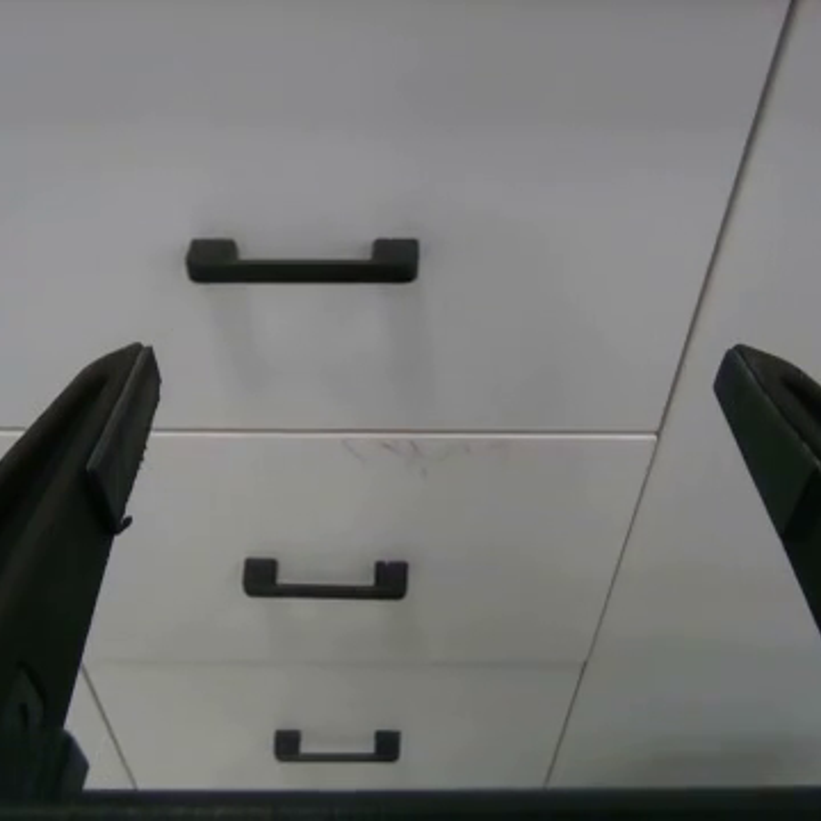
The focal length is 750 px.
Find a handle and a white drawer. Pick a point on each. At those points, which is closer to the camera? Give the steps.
Handle: at (217, 265), depth ≈ 31.7 cm
White drawer: at (475, 717), depth ≈ 58.5 cm
Comparison: 31.7 < 58.5
Closer to the camera: handle
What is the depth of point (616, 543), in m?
0.454
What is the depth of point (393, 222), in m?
0.324
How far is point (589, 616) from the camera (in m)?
0.500
